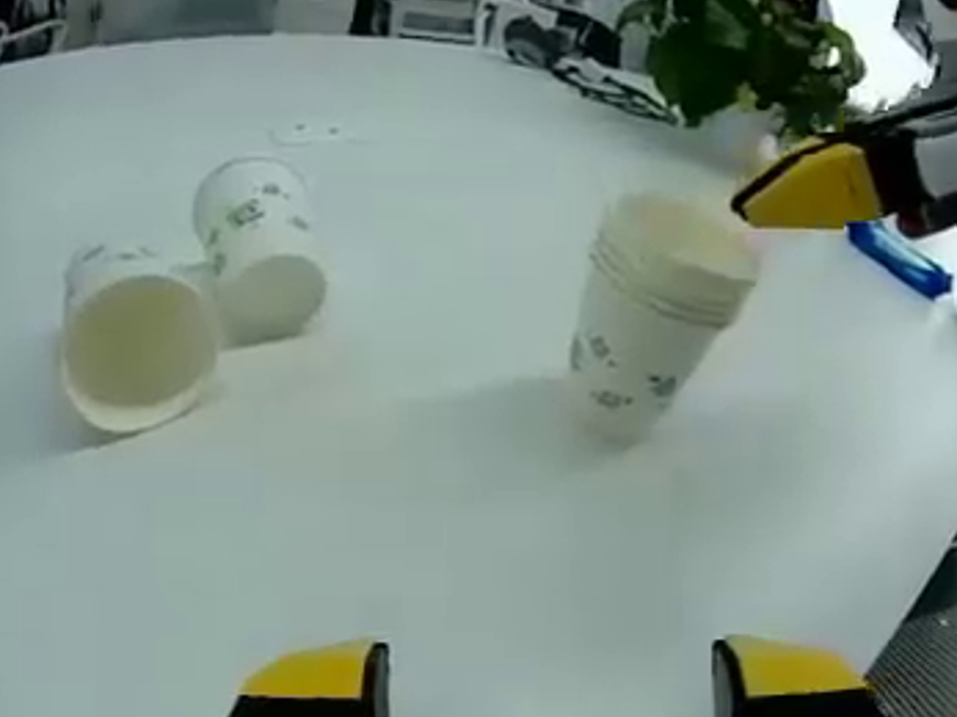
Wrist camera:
In real life, the white paper cup at column 674, row 271 is about 12 cm long.
The real width of the white paper cup at column 674, row 271 is roughly 6 cm.
In the depth comparison of the white paper cup at column 674, row 271 and the potted plant at column 729, row 51, the closer one is the white paper cup.
